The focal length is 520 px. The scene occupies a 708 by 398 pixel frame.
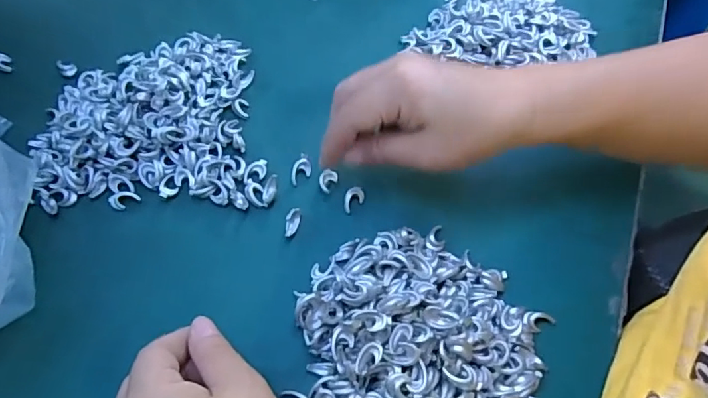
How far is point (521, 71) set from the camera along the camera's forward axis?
299 mm

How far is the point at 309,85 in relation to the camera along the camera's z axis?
0.403 m

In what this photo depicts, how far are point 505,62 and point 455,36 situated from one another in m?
0.042

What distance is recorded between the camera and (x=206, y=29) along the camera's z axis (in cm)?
41.7

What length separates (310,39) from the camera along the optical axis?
42.7 cm

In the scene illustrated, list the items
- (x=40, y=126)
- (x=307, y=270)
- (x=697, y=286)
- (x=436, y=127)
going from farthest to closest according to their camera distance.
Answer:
(x=40, y=126)
(x=307, y=270)
(x=436, y=127)
(x=697, y=286)

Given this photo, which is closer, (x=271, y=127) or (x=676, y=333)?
(x=676, y=333)

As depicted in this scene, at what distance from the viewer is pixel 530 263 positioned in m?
0.325

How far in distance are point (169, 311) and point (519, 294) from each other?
0.215 meters

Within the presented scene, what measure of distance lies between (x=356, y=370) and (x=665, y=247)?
0.819 feet

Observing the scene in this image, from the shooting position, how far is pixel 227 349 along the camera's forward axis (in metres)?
0.260

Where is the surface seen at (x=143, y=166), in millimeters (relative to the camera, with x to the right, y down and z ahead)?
(-143, -22, 350)

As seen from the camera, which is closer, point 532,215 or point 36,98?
point 532,215

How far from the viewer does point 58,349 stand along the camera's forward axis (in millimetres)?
301

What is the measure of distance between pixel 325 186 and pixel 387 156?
0.059 m

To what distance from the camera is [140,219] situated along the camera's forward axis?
34.0cm

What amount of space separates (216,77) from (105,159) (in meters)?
0.101

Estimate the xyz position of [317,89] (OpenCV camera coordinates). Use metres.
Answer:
(-0.028, -0.084, 0.398)

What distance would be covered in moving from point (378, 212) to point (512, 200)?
9.6 centimetres

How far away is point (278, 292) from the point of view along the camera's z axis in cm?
31.8

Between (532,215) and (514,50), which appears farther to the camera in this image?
(514,50)

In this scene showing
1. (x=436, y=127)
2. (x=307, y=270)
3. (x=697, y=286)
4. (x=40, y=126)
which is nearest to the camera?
(x=697, y=286)

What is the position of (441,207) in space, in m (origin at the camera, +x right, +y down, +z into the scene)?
(0.059, 0.006, 0.347)
